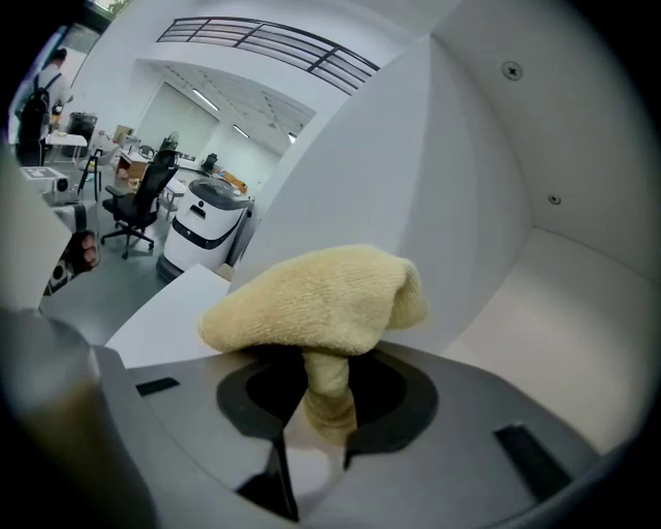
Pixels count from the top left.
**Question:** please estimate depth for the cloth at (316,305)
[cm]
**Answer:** 6.0 centimetres

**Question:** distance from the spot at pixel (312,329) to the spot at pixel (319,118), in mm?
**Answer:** 2213 millimetres

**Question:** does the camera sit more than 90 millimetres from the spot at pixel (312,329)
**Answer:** no

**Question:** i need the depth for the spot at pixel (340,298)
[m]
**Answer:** 0.061 metres

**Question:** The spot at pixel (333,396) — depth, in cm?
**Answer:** 7.6 centimetres

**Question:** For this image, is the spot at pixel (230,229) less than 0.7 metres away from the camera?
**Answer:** no

